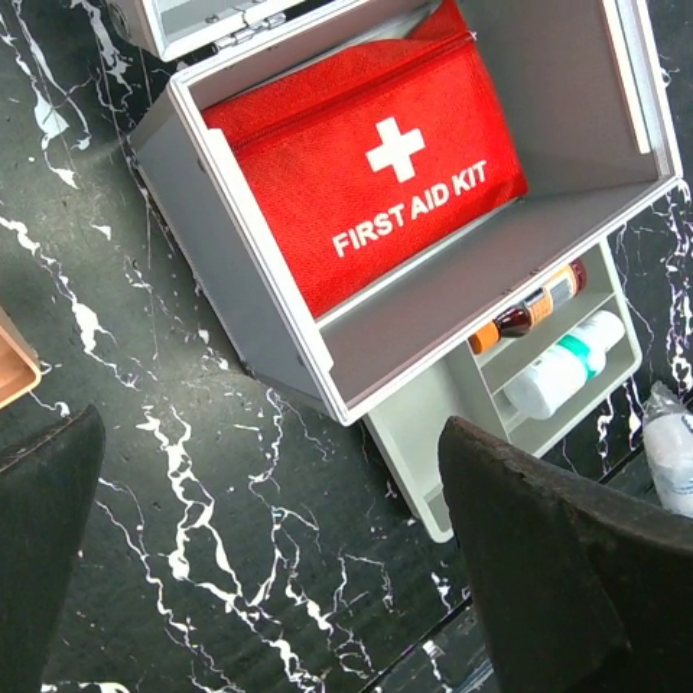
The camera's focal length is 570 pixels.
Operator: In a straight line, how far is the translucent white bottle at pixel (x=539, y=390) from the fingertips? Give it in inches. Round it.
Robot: 13 inches away.
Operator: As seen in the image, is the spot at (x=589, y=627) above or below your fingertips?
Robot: In the image, the spot at (x=589, y=627) is below the fingertips.
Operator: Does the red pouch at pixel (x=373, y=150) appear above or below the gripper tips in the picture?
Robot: In the picture, the red pouch at pixel (x=373, y=150) is above the gripper tips.
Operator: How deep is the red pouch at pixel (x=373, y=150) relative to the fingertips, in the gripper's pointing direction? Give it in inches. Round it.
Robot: 9 inches from the fingertips.
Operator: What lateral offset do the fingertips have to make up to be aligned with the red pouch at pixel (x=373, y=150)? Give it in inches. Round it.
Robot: Close to 2 inches right.
